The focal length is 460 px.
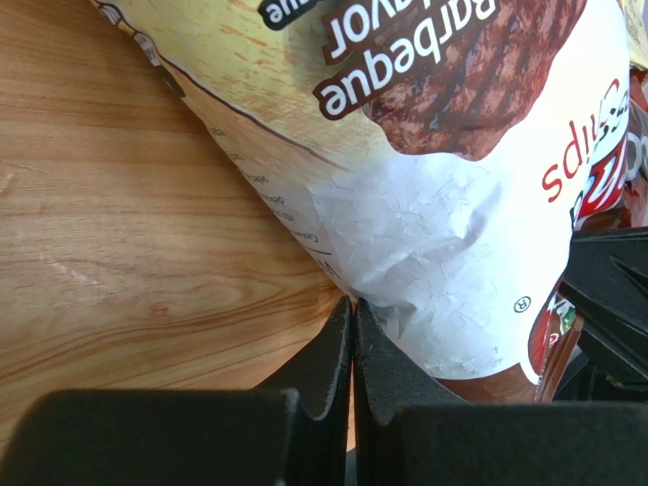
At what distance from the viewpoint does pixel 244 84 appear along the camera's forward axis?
0.105 metres

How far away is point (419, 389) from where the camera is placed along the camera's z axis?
0.080 metres

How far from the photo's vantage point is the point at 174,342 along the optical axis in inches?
5.35

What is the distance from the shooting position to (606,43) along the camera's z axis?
0.435ft

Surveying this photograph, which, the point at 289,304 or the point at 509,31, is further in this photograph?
the point at 289,304

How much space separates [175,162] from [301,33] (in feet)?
0.193

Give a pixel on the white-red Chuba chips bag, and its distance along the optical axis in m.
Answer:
[428,204], 0.121 m

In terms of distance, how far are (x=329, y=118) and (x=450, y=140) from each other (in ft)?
0.103

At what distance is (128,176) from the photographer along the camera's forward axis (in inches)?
5.06

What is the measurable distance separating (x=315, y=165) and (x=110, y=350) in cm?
7.2

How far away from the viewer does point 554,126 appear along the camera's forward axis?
128 millimetres

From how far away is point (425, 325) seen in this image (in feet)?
0.444

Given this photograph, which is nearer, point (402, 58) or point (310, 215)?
point (402, 58)

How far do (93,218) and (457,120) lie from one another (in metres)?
0.096

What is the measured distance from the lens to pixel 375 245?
126mm

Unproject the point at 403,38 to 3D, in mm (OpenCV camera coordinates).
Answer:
(17, -45, 101)

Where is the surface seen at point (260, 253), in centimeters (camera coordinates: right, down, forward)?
(-2.1, 0.4, 15.8)

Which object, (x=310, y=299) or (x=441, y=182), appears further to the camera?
(x=310, y=299)
